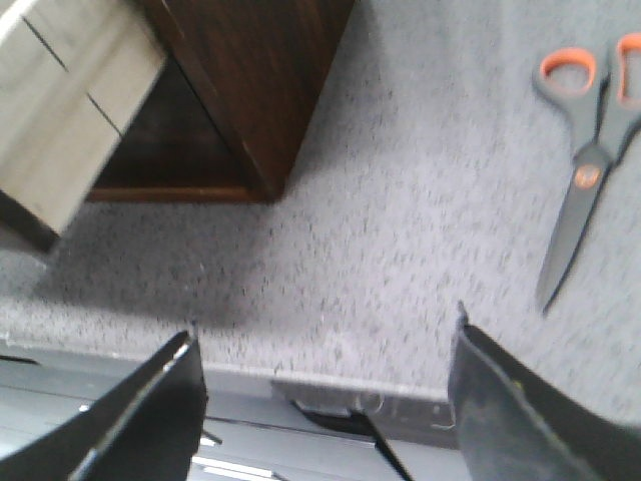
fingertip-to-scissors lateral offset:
right: 0.17 m
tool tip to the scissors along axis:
0.20 m
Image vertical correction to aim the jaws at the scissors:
up
